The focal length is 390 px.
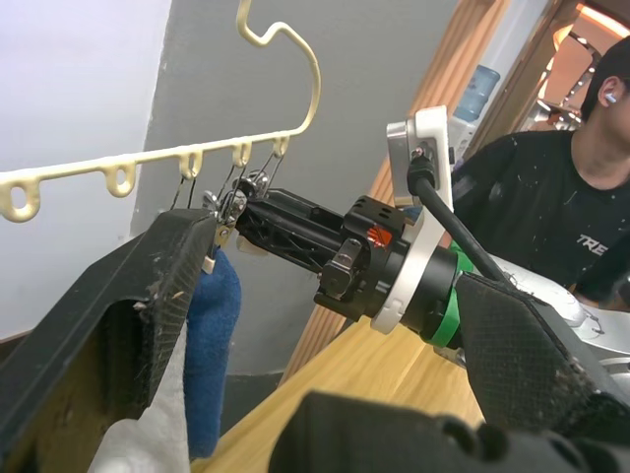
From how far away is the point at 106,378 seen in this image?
0.199 ft

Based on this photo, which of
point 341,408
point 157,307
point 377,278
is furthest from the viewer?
point 377,278

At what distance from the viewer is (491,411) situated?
8.1 cm

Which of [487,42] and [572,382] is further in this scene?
[487,42]

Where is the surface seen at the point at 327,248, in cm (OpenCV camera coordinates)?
(0.6, 0.6, 17.8)

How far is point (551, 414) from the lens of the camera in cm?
6.5

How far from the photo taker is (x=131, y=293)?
0.062m

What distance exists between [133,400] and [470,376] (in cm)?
7.4

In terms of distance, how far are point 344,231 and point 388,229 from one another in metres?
0.020

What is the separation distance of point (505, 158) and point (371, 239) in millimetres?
807

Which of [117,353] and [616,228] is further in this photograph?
[616,228]

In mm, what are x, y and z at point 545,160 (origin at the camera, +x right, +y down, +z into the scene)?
(505, -164, 830)

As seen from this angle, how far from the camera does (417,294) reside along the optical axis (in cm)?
17.5

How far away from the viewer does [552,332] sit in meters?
0.070

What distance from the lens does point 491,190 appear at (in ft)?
2.830

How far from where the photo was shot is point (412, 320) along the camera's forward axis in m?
0.183

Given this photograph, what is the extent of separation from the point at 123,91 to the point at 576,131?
904 millimetres
